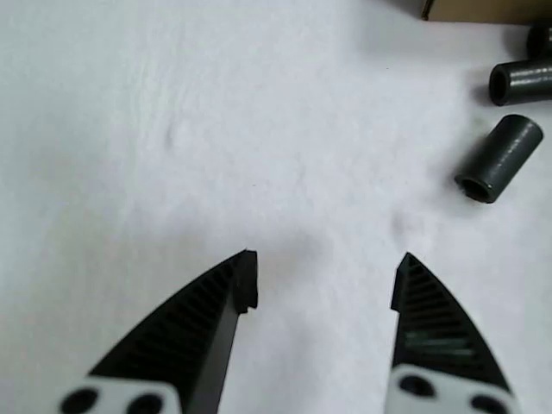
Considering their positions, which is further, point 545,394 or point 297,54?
point 297,54

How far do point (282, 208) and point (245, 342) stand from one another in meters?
0.057

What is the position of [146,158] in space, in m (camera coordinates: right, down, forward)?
(-0.060, -0.022, 0.180)

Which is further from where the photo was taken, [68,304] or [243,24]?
[243,24]

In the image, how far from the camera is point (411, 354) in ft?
0.273

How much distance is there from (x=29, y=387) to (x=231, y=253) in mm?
96

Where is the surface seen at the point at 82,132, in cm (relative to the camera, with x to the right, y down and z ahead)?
(-9.3, -3.6, 18.7)

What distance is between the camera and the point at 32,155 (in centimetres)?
18.5

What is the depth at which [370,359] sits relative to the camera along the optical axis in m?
0.150

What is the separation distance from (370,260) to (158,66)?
0.452ft

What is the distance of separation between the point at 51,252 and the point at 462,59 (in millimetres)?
206

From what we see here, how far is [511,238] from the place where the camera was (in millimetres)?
159

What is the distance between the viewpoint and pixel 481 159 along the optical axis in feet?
0.496

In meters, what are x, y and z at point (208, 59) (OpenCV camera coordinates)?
(-0.034, -0.073, 0.193)

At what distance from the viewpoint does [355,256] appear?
0.528ft

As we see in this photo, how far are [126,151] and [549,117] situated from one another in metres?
0.192

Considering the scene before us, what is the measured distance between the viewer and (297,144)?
177 mm

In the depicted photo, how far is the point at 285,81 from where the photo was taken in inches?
7.36

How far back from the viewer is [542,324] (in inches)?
5.87

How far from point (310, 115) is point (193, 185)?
0.205 feet
